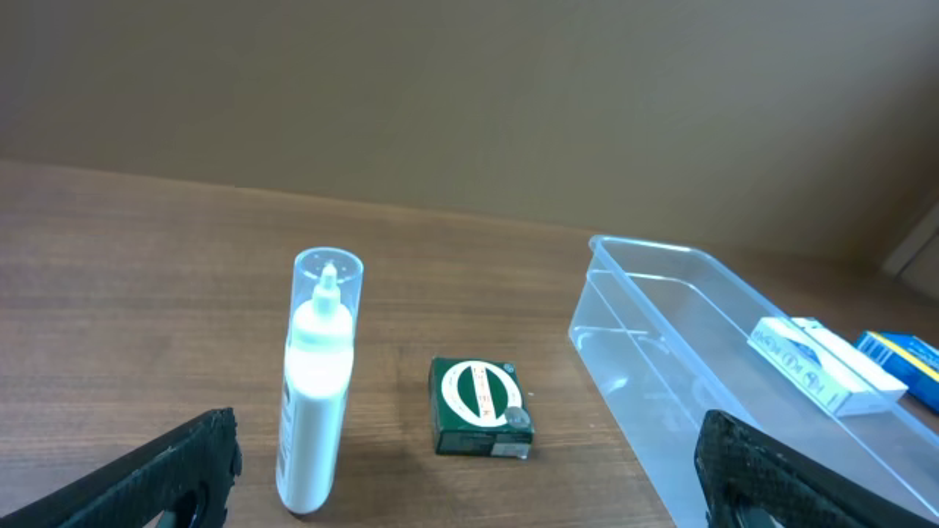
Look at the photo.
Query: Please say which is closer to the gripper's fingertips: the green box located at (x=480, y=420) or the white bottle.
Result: the white bottle
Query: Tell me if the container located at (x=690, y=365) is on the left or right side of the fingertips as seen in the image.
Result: right
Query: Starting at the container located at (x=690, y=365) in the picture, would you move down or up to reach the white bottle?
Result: up
